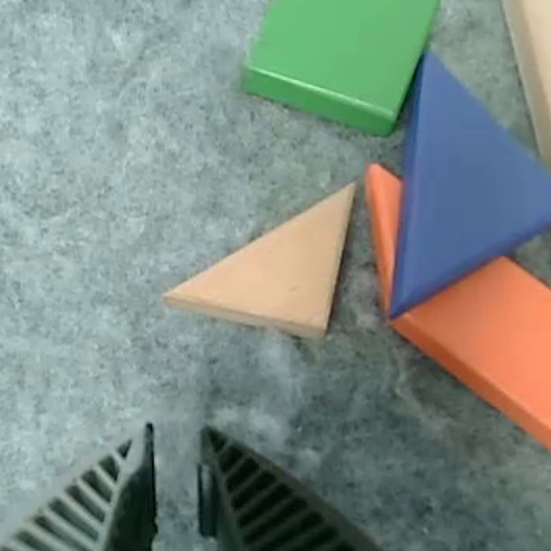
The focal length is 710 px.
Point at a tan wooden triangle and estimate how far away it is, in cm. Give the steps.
Pixel: (273, 273)
Edges: (257, 237), (315, 336)
Apparent size = √((315 - 257)² + (336 - 237)²) = 115 px
Real size ≈ 2.4 cm
Depth = focal length × real size / apparent size = 710 × 2.4 / 115 = 14.8 cm
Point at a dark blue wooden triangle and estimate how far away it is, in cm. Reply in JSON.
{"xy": [460, 186], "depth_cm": 14.6}
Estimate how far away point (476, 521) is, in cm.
14.4
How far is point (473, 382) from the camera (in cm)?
14.4
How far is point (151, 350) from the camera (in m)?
0.16
